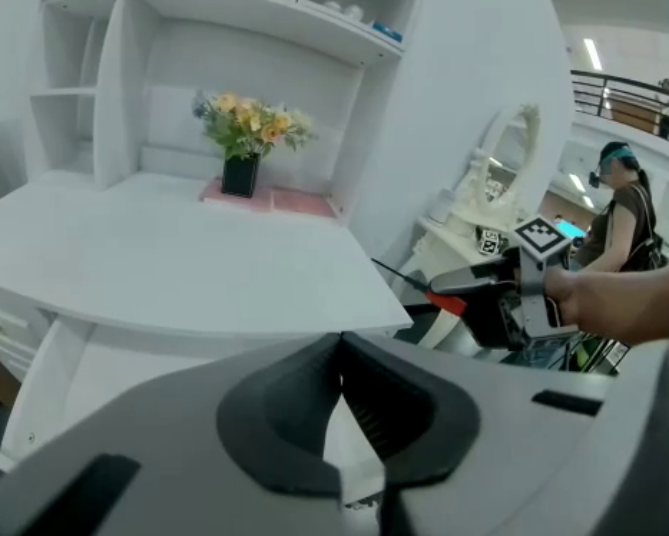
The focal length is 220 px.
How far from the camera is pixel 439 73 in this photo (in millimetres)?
612

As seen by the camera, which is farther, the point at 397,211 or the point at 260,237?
the point at 397,211

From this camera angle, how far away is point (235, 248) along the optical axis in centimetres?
41.2

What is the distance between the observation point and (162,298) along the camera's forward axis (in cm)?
26.8

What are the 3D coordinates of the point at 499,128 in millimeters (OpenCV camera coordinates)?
(860, -691, 795)

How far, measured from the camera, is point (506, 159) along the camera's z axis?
1038 mm

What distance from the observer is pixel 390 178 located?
2.865 feet

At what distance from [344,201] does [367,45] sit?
46.0 centimetres

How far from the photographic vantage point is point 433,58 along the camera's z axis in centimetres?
56.4

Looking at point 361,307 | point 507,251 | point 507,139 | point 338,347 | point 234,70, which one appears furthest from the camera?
point 507,139

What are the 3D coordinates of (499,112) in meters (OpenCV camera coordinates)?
(0.887, -0.794, 0.783)

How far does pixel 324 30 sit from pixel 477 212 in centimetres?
118.7

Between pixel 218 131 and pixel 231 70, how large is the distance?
0.887 feet

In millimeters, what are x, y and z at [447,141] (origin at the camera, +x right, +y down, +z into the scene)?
(537, -582, 826)

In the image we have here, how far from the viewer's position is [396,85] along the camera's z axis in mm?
423

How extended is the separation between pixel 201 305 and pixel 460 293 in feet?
1.157

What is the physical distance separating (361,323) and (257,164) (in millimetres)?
493

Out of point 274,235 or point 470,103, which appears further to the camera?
point 470,103

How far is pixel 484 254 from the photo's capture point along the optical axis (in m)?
0.842

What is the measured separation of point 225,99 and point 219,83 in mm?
293

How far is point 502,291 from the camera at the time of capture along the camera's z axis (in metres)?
0.226

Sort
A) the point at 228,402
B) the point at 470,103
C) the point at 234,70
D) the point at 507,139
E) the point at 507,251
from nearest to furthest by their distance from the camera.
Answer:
the point at 228,402 → the point at 507,251 → the point at 234,70 → the point at 470,103 → the point at 507,139

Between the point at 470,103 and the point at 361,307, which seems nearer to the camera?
the point at 361,307
